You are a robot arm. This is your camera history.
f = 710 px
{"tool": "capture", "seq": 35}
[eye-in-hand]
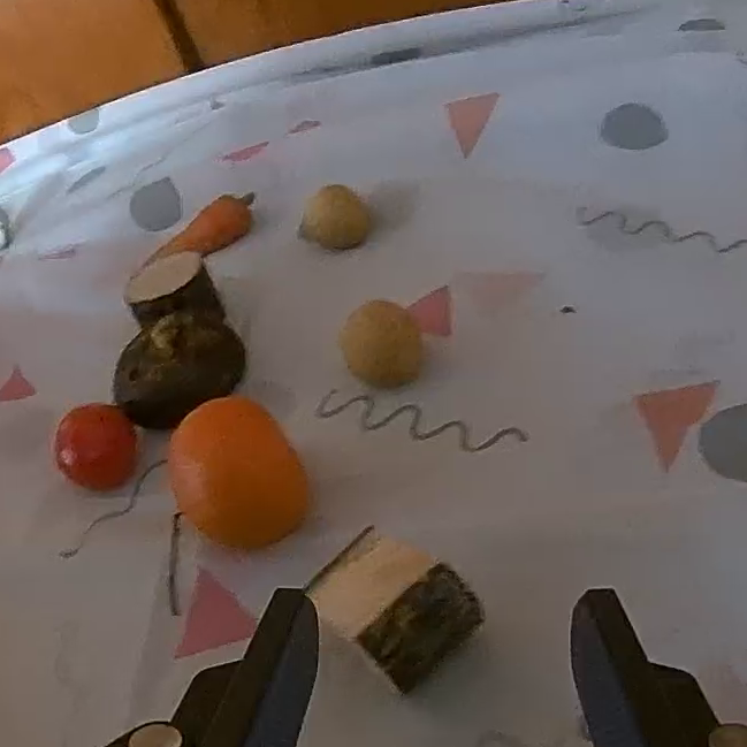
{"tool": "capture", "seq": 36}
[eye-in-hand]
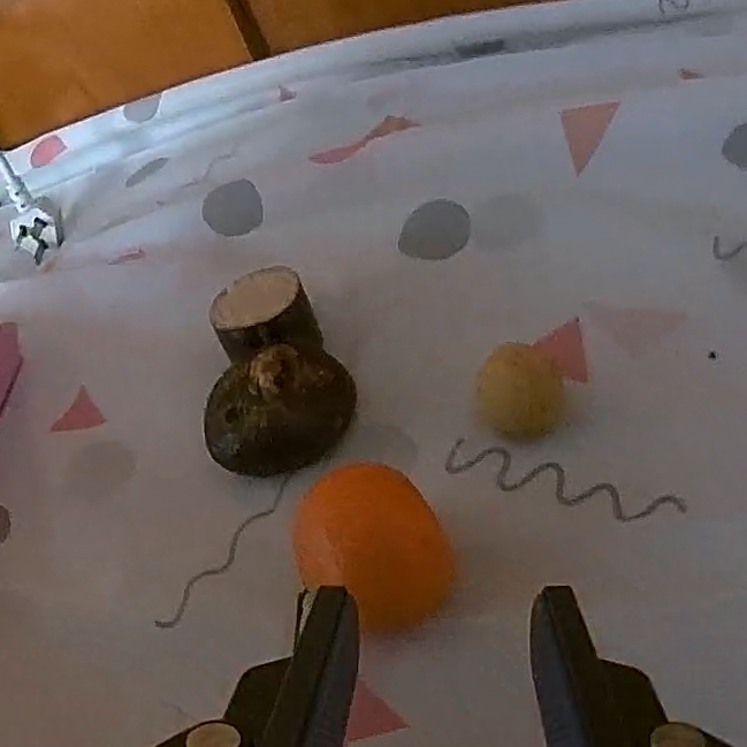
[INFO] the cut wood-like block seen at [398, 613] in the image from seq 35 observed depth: 13.4 centimeters
